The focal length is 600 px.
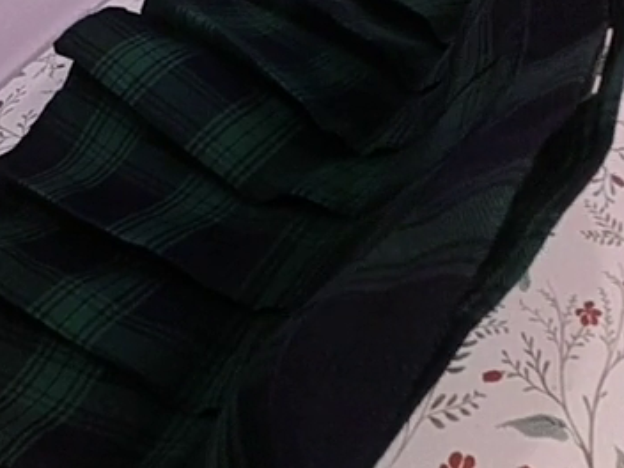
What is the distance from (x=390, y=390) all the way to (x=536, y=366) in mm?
190

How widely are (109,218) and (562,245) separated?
0.791ft

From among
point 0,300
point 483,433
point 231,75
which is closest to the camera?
point 483,433

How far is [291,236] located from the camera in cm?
30.3

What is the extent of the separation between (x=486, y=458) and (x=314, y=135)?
0.647ft

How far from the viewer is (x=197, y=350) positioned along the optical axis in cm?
26.6

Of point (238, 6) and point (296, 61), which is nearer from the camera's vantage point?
point (296, 61)

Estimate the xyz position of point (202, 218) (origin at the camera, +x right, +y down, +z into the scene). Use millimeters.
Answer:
(-57, -8, 310)

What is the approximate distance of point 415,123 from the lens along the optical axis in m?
0.340

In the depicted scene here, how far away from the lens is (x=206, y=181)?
0.326 metres

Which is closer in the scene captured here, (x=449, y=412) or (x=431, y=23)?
(x=449, y=412)

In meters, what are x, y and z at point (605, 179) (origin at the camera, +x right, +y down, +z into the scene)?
(0.177, -0.032, 0.335)

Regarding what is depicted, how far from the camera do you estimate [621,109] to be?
376 millimetres

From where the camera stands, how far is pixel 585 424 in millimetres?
241

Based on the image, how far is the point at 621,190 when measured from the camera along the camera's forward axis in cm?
32.7

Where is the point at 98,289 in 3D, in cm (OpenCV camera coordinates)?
(-10.2, 2.7, 27.7)

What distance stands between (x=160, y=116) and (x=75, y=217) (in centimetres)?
7.6

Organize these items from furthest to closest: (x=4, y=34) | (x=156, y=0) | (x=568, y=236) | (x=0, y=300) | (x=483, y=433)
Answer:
(x=4, y=34)
(x=156, y=0)
(x=568, y=236)
(x=0, y=300)
(x=483, y=433)

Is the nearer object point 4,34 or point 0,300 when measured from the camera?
point 0,300

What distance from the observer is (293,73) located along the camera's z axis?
361 millimetres

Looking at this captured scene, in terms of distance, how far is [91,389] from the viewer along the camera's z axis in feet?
0.823

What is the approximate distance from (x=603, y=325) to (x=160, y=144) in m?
0.258
